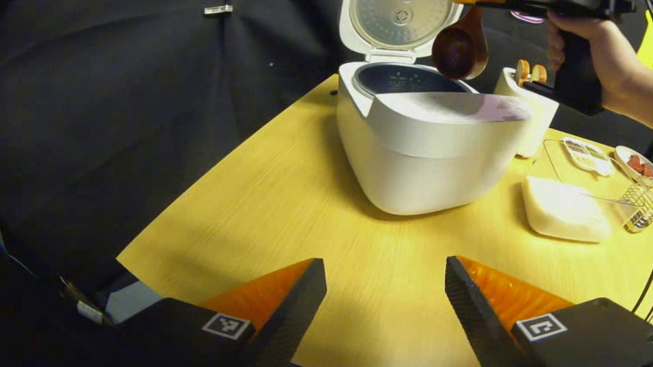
[INFO] the spot at pixel <479, 270> distance to camera: 5 inches
[INFO] farthest of the spot at pixel <529, 187> and the spot at pixel <328, 42>: The spot at pixel <328, 42>
[INFO] d(the spot at pixel <328, 42>, the spot at pixel <195, 230>): 27 inches
[INFO] the spot at pixel <195, 230> depth (from camera): 14 inches
[INFO] the spot at pixel <407, 299> camera depth: 11 inches
[INFO] distance camera to the spot at pixel <261, 245>: 13 inches
